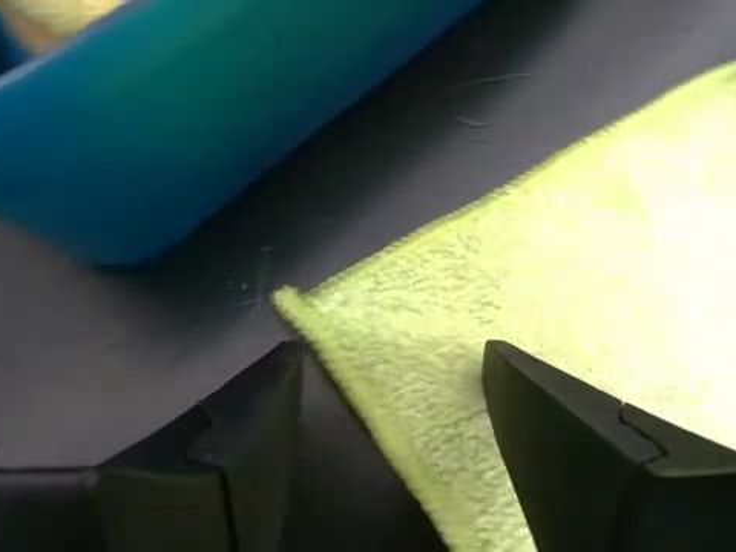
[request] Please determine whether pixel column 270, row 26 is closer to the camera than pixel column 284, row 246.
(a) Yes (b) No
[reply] a
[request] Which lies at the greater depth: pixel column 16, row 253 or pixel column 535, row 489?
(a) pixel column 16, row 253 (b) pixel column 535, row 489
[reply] a
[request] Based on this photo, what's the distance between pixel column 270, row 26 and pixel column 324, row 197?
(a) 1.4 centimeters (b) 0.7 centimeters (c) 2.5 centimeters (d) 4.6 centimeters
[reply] d
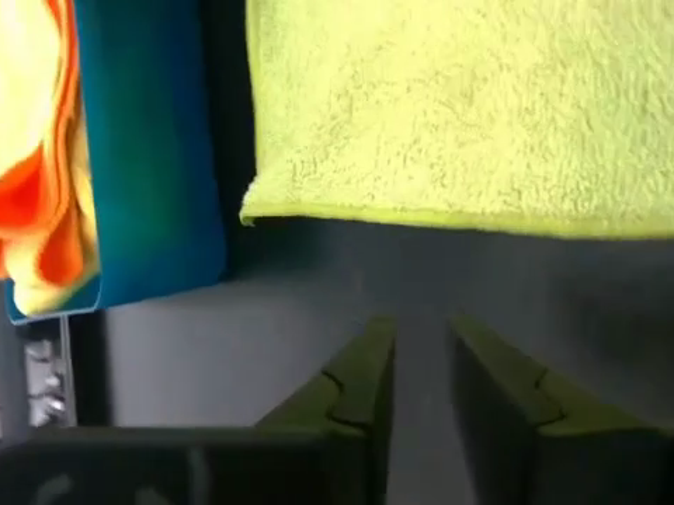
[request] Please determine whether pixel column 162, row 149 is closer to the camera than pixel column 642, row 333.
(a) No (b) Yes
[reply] a
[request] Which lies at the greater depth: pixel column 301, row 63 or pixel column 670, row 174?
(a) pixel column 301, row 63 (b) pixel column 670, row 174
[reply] a
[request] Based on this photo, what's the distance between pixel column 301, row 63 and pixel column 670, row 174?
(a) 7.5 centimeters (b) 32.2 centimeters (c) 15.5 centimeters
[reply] c
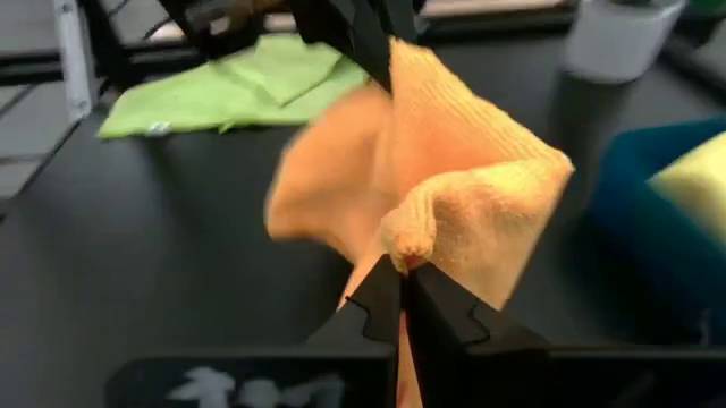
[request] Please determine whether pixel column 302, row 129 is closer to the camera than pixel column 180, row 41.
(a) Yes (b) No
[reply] a
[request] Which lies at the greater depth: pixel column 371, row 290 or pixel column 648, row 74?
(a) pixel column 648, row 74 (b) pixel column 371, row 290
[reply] a
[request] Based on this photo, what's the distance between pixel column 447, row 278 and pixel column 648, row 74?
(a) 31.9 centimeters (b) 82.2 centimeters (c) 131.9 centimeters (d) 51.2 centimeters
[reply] d
